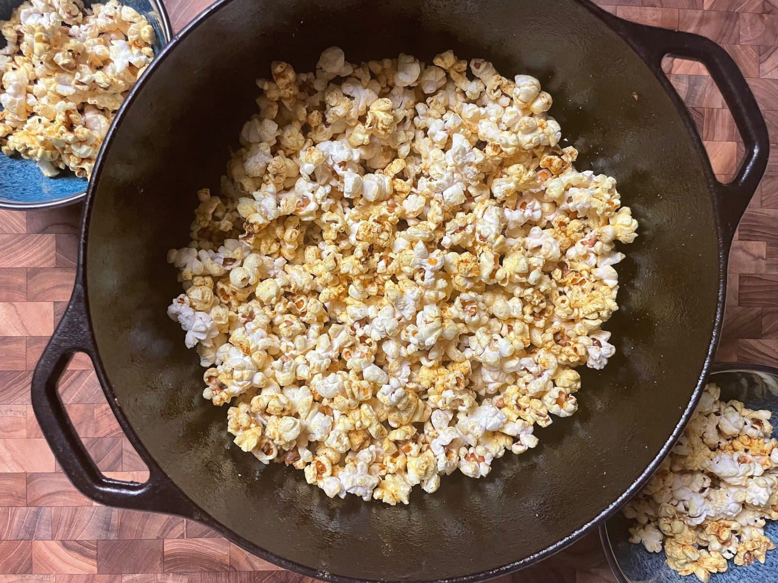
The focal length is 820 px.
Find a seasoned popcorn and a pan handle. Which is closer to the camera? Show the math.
Seasoned popcorn: at (397, 273), depth ≈ 45.3 cm
Pan handle: at (69, 437), depth ≈ 39.3 cm
Comparison: 39.3 < 45.3
Closer: pan handle
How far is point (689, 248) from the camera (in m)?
0.43
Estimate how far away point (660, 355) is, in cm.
44.7
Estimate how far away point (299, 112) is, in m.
0.46
